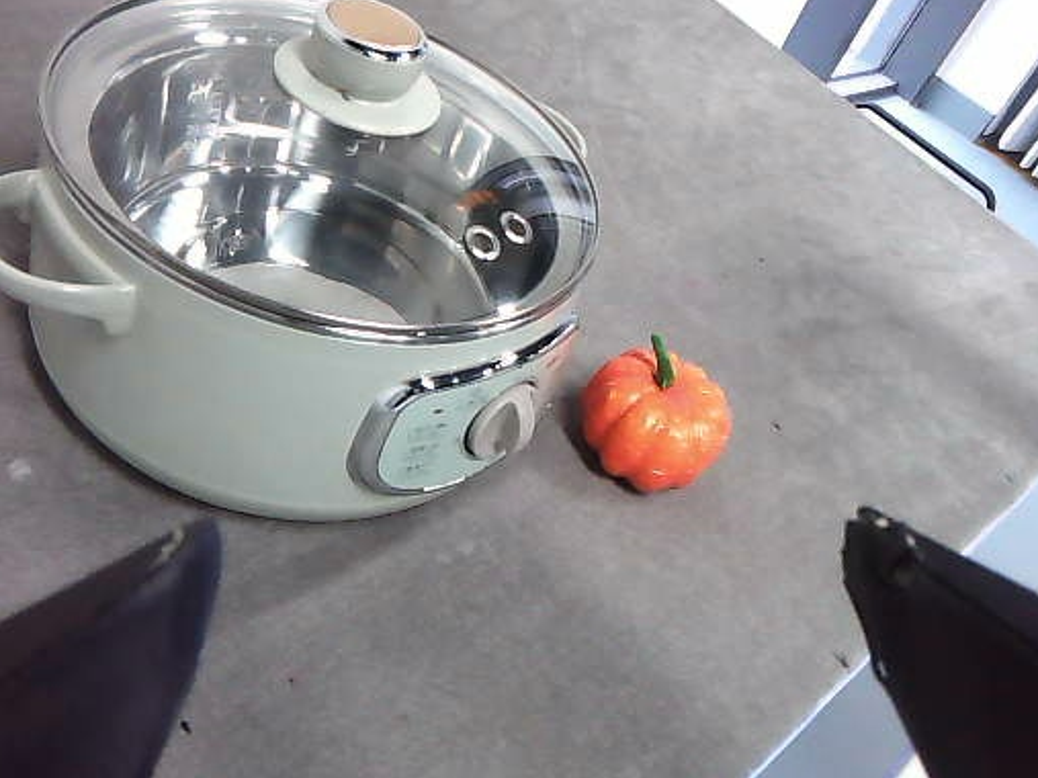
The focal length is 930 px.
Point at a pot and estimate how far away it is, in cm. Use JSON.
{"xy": [314, 232], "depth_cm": 52.5}
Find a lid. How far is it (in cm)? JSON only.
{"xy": [228, 168], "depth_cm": 47.5}
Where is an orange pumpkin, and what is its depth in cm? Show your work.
Location: (656, 416)
Edges: (601, 368), (703, 469)
Size in pixels = √((703 − 601)² + (469 − 368)²) = 144 px
True size ≈ 7.8 cm
Distance from the camera = focal length × true size / size in pixels = 930 × 7.8 / 144 = 50.4 cm
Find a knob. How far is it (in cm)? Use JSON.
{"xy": [502, 426], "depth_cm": 39.5}
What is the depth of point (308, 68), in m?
0.376
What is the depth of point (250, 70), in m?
0.456
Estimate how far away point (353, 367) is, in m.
0.338
